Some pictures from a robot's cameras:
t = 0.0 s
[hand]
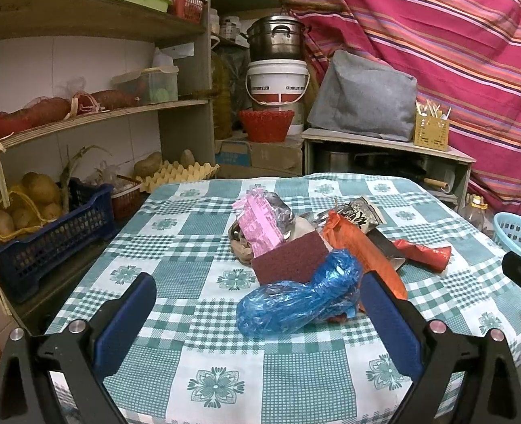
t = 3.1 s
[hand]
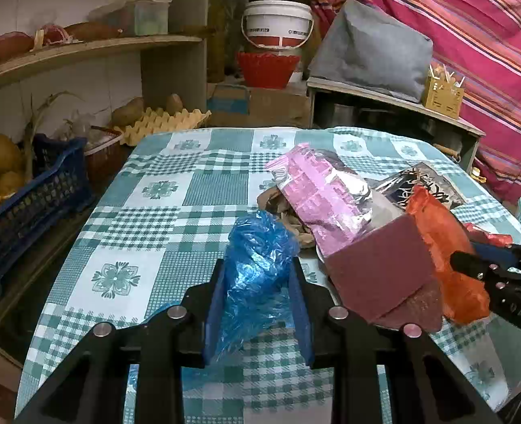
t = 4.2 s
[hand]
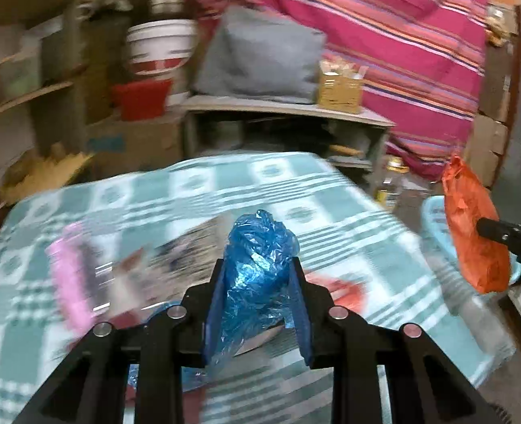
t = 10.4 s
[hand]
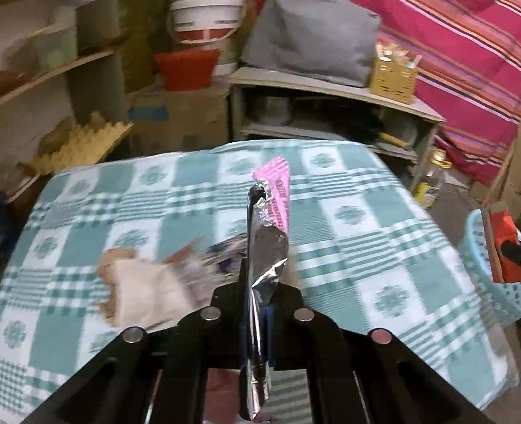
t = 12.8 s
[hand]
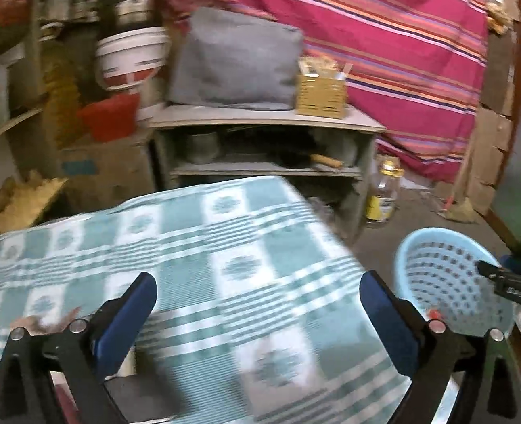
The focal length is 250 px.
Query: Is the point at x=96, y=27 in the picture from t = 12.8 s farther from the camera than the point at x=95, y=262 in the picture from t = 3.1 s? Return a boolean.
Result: true
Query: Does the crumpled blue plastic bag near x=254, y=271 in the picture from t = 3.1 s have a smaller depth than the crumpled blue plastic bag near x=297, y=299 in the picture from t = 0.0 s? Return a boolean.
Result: true
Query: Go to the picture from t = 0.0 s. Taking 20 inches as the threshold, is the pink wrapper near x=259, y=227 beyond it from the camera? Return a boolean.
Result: false
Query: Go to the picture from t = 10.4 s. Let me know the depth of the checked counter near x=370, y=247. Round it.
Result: 12 inches
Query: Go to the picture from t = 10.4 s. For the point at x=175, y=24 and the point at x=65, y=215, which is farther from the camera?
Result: the point at x=175, y=24
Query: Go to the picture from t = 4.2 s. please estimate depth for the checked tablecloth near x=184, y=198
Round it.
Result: 16 inches
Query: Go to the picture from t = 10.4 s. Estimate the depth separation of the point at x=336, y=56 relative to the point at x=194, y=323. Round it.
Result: 25 inches
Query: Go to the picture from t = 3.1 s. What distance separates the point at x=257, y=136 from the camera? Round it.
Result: 18 inches
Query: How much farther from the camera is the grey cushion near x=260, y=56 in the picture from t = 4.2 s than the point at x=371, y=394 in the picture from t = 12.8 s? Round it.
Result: 23 inches
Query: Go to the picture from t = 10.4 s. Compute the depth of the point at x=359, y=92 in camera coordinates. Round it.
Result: 28 inches
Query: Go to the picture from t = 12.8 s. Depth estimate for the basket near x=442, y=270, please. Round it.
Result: 15 inches
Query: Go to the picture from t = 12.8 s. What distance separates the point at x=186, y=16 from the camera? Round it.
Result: 32 inches
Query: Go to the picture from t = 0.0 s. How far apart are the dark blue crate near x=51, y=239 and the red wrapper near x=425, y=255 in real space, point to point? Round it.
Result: 25 inches
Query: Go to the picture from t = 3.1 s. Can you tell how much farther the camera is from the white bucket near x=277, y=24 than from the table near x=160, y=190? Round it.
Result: 19 inches
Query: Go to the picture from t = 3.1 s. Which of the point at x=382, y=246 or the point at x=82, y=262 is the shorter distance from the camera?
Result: the point at x=382, y=246
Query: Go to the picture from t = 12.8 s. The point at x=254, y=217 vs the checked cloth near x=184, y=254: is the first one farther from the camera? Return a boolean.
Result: true
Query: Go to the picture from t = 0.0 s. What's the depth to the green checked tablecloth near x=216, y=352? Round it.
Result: 8 inches
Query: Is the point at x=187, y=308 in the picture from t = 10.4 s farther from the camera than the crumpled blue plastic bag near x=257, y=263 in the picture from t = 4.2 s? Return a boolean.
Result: true
